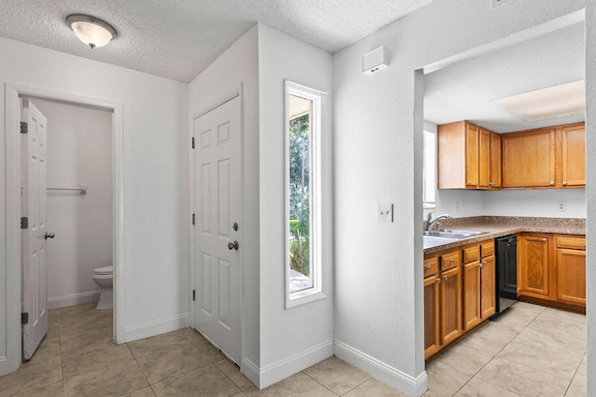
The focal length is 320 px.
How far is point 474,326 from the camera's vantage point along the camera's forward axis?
2.78 meters

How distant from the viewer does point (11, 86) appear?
7.37ft

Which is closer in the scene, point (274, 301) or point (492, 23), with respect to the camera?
point (492, 23)

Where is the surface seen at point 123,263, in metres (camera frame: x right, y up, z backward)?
(-1.47, -0.55, -2.67)

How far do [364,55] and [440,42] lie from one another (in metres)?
0.49

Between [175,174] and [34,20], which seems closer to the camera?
[34,20]

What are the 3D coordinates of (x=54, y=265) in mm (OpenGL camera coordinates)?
(-2710, -745, -3505)

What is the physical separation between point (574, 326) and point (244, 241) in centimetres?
326

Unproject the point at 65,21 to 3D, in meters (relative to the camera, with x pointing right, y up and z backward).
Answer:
(-1.46, 1.11, -2.02)

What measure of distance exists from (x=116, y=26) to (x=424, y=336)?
9.66ft

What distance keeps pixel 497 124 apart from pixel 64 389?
4.85 metres

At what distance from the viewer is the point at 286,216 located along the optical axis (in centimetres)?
218

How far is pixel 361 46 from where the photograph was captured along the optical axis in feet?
7.46

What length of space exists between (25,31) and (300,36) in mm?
1847

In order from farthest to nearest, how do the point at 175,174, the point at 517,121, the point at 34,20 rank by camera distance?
the point at 517,121
the point at 175,174
the point at 34,20

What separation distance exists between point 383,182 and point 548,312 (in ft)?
9.26

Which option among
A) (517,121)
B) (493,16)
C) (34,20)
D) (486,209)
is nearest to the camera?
(493,16)

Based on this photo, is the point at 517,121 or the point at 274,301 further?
the point at 517,121

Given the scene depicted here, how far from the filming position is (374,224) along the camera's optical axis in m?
2.19

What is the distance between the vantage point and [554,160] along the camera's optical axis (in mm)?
3937

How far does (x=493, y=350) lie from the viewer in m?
2.53

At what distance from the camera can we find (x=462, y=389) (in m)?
2.01

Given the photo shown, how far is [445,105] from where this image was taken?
319 cm
